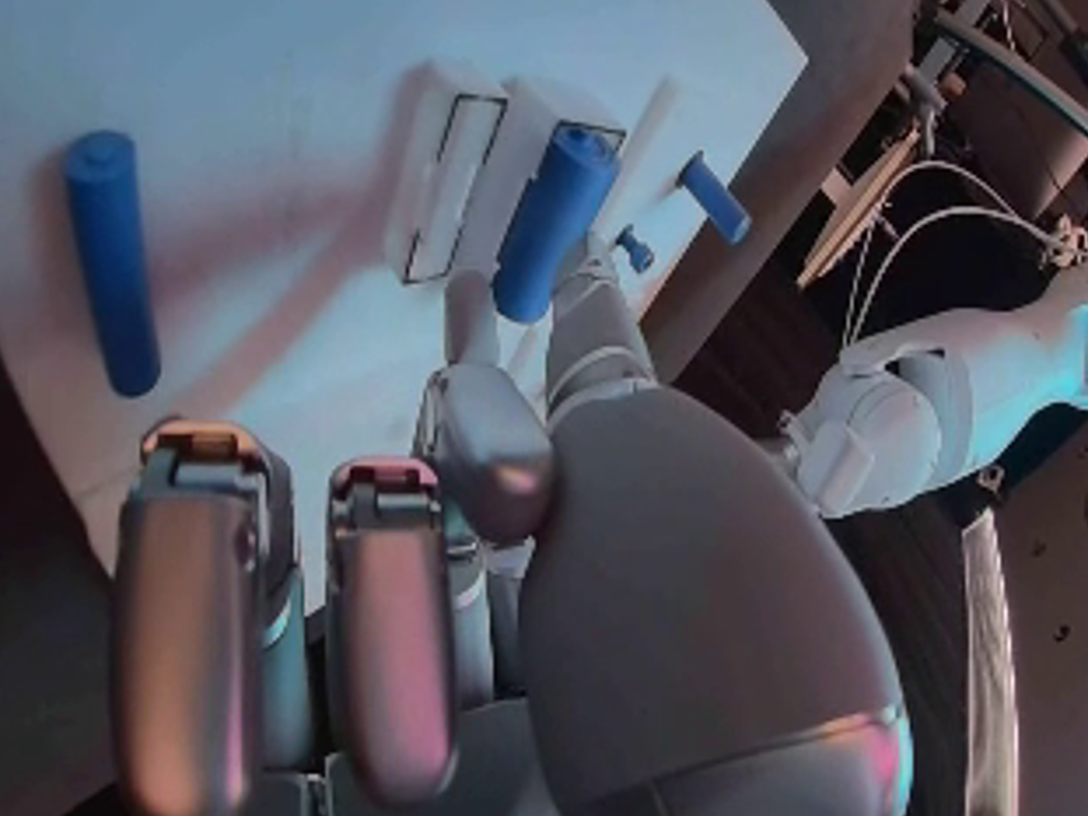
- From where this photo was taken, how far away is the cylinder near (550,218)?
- ~0.150 meters
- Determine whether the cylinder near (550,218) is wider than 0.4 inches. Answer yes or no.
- Yes
